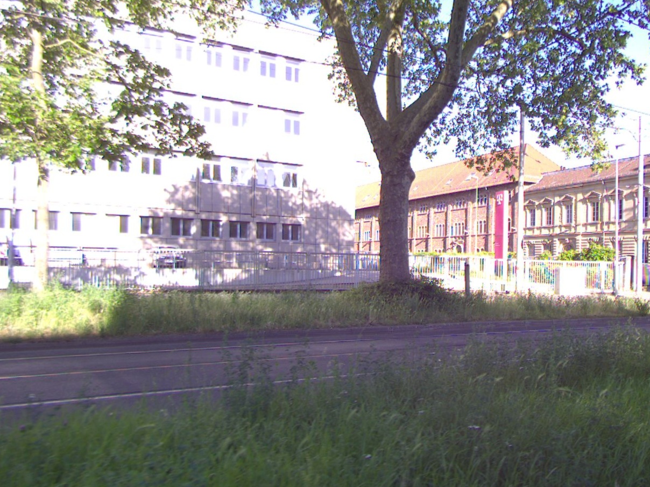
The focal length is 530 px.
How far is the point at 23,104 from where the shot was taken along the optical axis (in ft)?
38.6

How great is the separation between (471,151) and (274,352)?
1598cm

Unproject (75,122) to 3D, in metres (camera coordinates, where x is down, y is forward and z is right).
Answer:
(-2.59, 12.69, -5.54)

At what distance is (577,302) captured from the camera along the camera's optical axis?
1526cm

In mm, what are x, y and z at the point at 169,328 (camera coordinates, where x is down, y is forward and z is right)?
(1535, 10205, -2854)

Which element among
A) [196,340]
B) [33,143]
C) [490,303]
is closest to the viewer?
[196,340]

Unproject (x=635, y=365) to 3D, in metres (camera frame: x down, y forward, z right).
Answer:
(1.17, 4.97, 3.11)

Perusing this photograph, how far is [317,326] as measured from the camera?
36.4 ft

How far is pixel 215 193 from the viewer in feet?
152

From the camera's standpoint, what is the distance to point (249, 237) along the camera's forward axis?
47.2 meters

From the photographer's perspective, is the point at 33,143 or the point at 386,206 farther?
the point at 386,206

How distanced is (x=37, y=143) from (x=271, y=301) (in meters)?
5.83

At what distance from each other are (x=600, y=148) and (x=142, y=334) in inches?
701

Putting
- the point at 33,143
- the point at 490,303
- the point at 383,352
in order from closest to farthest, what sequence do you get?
the point at 383,352
the point at 33,143
the point at 490,303

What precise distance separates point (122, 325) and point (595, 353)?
8.04 m

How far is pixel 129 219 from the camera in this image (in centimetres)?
4356

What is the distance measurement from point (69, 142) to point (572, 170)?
5772 cm

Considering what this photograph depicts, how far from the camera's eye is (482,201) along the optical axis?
67988 mm

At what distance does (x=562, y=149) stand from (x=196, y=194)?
107ft

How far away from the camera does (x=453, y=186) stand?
72633mm

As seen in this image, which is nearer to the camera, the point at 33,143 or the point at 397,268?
the point at 33,143

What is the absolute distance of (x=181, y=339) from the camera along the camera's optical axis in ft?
32.6

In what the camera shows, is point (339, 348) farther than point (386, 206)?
No
